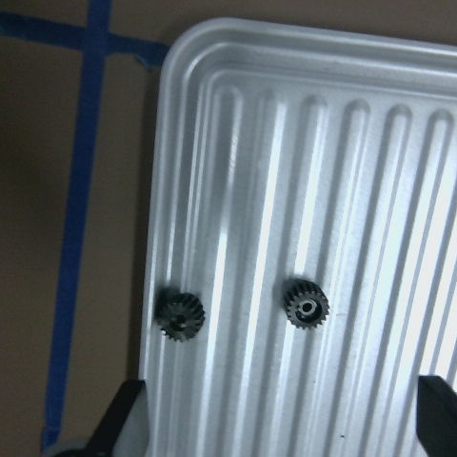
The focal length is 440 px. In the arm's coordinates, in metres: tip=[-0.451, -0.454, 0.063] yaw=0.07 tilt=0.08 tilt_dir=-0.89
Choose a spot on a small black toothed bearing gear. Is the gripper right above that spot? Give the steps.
Small black toothed bearing gear: pixel (307, 305)
Spot straight below the gripper: (263, 317)
Offset right in the picture ~ 0.021 m
Offset up in the picture ~ 0.009 m
Picture right, in the arm's axes = (cos(yaw), sin(yaw)) = (cos(0.07), sin(0.07)) = (0.998, 0.070)
Picture up, in the arm's axes = (-sin(yaw), cos(yaw)) = (-0.070, 0.998)
Move = offset right * picture right + offset up * picture up = 0.021 * (0.998, 0.070) + 0.009 * (-0.070, 0.998) = (0.020, 0.010) m
Target = tip + move = (-0.451, -0.454) + (0.020, 0.010) = (-0.431, -0.444) m
Distance to move = sqrt(0.020**2 + 0.010**2) = 0.022 m
Lined up (within 0.02 m)? 0.022 >= 0.02, so no
